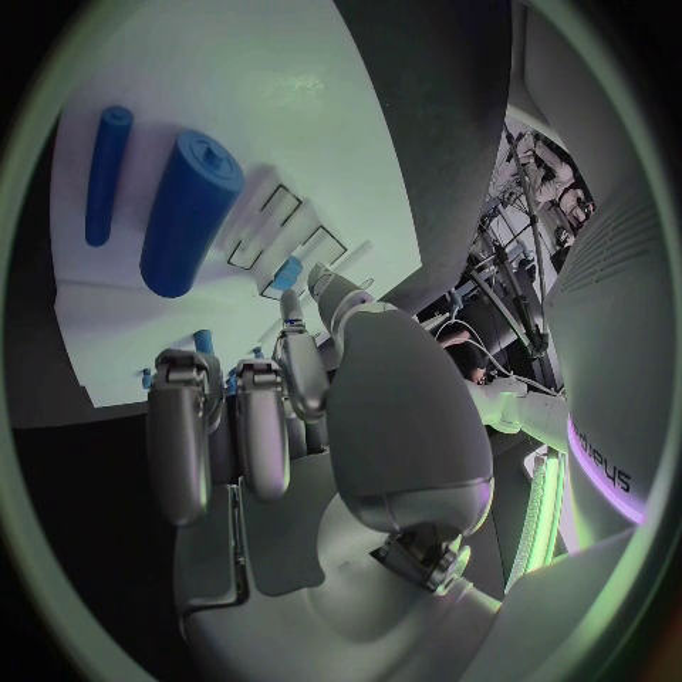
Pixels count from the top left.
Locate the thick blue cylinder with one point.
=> (185,212)
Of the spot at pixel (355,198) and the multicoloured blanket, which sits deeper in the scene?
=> Can't see any multicoloured blanket.
